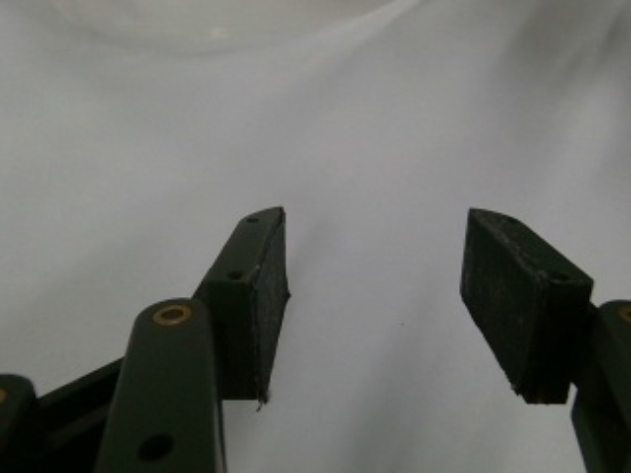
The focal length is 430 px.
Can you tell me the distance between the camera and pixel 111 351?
0.405 ft

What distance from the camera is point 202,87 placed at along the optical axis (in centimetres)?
15.9

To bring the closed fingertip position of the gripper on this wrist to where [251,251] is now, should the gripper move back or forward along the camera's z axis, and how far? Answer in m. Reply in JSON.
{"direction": "back", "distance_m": 0.025}

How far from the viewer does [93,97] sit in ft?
0.480

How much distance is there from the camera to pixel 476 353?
0.511ft

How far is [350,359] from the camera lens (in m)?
0.142

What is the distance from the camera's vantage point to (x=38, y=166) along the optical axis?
13.4cm

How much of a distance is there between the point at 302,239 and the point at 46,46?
10.8 cm

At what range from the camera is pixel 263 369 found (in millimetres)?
80

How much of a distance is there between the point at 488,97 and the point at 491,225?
136 millimetres

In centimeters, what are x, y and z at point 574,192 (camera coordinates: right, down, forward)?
(12.5, -2.1, 20.0)

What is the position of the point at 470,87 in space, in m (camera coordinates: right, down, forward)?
(0.074, -0.071, 0.202)

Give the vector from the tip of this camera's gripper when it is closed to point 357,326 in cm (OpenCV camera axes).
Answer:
(0.0, 2.9, 3.5)

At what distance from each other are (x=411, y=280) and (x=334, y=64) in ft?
0.318

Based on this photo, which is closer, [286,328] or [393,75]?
[286,328]

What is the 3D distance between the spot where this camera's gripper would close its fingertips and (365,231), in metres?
0.049

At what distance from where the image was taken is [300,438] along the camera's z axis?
0.426ft

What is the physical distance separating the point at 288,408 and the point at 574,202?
0.534 ft

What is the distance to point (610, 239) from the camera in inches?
7.74

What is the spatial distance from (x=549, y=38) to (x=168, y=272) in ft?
0.779

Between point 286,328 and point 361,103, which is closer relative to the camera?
point 286,328

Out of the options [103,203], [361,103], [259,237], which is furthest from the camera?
[361,103]

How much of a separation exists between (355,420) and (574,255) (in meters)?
0.125

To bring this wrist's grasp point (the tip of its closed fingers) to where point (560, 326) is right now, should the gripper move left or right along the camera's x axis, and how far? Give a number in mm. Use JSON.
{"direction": "right", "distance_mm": 28}

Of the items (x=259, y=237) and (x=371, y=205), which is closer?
(x=259, y=237)

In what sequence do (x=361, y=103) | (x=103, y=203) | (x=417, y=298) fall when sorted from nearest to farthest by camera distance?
(x=103, y=203)
(x=417, y=298)
(x=361, y=103)

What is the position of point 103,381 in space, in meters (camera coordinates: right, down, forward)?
(-0.033, 0.023, 0.069)
